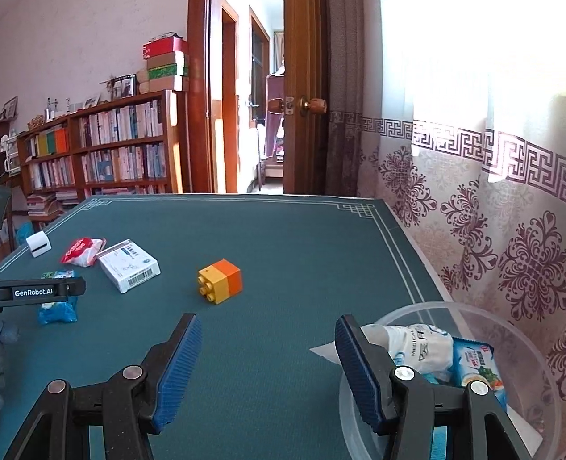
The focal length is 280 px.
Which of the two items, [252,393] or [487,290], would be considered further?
[487,290]

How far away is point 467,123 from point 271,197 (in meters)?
0.43

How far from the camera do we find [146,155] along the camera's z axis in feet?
4.74

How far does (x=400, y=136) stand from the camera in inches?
25.97

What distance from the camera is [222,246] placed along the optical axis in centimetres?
41.6

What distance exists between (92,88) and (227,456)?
2.15m

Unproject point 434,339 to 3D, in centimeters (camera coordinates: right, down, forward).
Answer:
(11.5, 8.0, 17.2)

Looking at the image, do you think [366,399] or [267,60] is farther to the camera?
[267,60]

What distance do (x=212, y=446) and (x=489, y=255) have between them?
0.33 metres

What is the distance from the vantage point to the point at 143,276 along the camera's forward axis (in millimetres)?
325

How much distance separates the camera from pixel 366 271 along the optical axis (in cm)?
36.2

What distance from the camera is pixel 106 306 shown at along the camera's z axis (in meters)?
0.28

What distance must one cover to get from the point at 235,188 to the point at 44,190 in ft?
5.78

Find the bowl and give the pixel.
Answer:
(520, 366)

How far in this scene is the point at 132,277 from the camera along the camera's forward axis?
31.1 cm

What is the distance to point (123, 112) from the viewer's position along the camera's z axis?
1.35 metres

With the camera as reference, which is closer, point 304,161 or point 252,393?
point 252,393

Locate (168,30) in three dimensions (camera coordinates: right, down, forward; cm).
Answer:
(-67.4, -125.6, 126.3)
